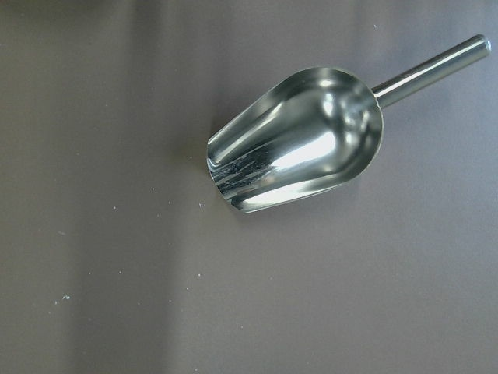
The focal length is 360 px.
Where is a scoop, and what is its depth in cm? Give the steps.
Location: (308, 136)
Edge pixels: (321, 67), (377, 151)
Size in the image = sqrt((377 - 321)^2 + (151 - 67)^2) = 101 px
True size ≈ 8.0 cm
Depth = focal length * true size / size in the image = 360 * 8.0 / 101 = 28.5 cm
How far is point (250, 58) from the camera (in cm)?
32.0
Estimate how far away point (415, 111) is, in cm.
32.7
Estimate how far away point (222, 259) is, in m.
0.32
